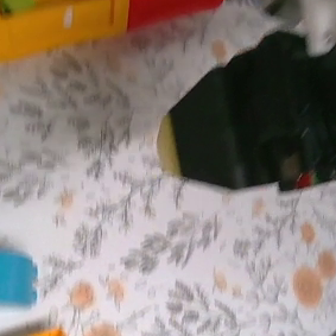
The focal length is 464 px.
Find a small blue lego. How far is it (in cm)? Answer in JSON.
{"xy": [8, 278], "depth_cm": 27.2}
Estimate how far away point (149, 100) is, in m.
0.398
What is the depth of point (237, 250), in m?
0.408
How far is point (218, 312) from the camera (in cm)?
38.2
